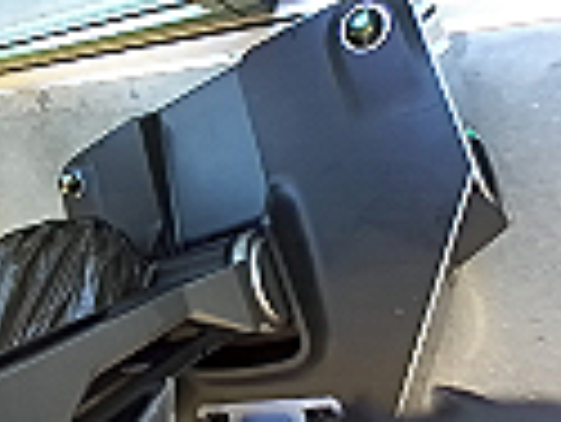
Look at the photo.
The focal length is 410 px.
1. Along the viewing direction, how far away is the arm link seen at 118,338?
Around 29.9 centimetres.
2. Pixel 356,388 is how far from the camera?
Around 47.7 centimetres.
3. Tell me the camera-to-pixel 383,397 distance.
Around 46.6 centimetres.
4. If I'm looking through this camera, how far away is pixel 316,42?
Around 49.6 centimetres.
